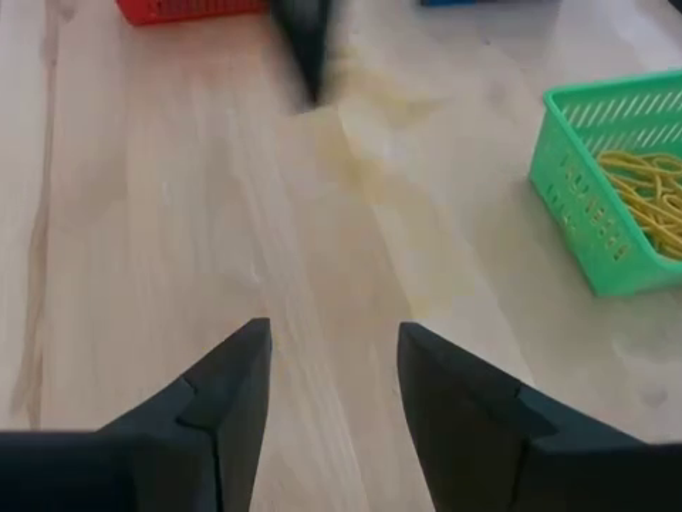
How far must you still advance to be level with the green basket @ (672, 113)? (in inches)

7.2

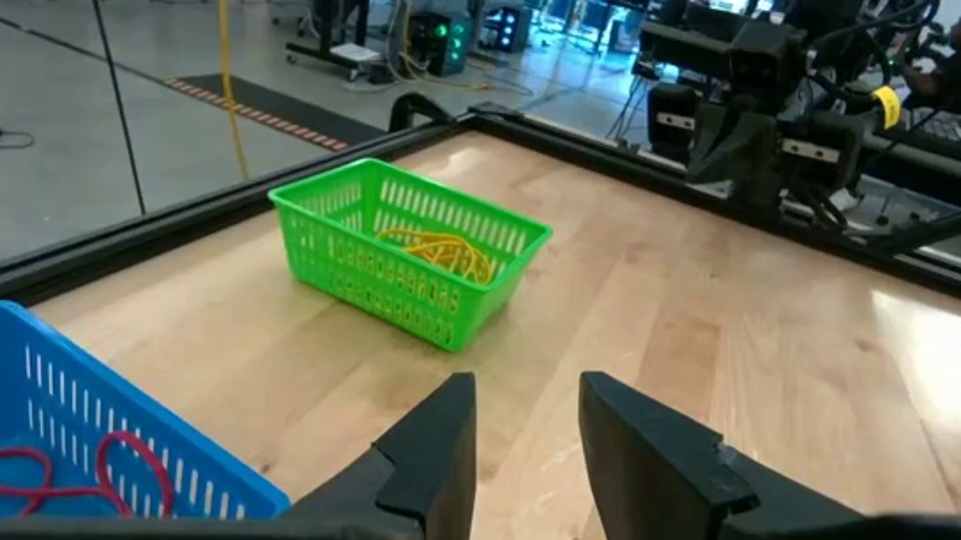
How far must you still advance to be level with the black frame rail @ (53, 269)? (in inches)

7.8

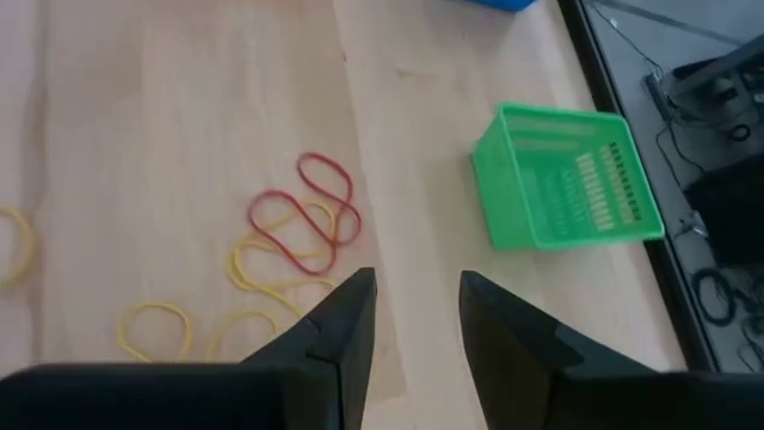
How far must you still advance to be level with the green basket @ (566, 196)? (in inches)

10.1

